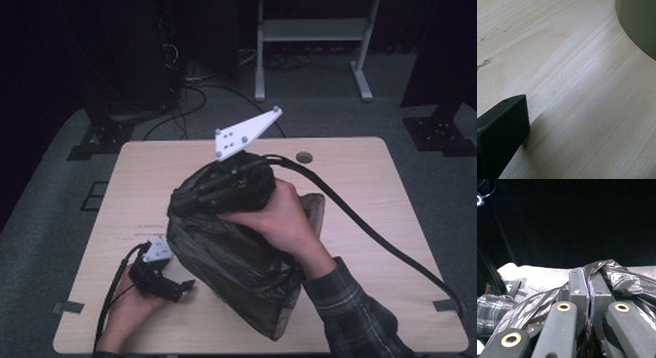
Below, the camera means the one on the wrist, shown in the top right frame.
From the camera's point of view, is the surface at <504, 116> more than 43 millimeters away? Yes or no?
yes
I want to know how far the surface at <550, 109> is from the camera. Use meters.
0.105 meters
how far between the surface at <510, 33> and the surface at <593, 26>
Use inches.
2.7 inches
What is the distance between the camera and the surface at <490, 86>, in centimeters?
11.9 centimeters
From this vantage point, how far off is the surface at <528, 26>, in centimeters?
14.1 centimeters
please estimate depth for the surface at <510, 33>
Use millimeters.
141 millimeters
